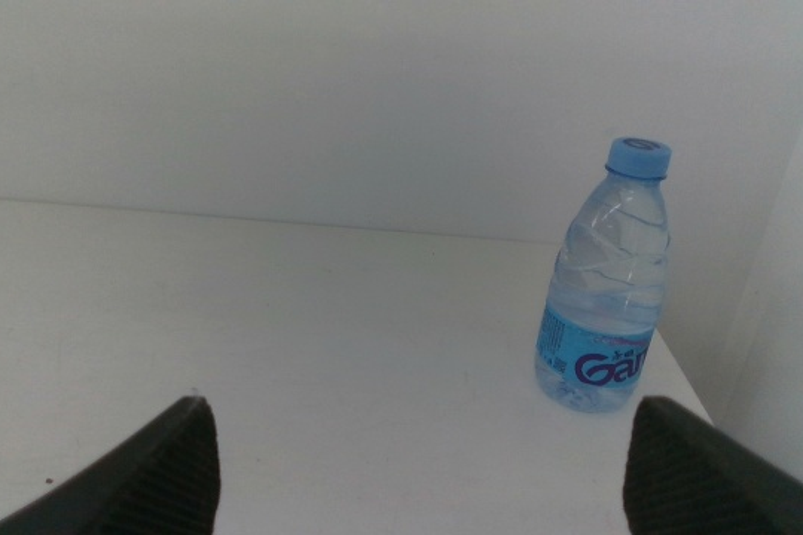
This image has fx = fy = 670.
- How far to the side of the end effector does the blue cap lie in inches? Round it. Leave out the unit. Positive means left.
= -5
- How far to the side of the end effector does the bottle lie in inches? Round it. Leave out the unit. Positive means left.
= -5
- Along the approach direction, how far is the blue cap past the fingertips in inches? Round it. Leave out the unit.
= 10
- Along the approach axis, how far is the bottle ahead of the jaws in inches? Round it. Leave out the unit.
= 10
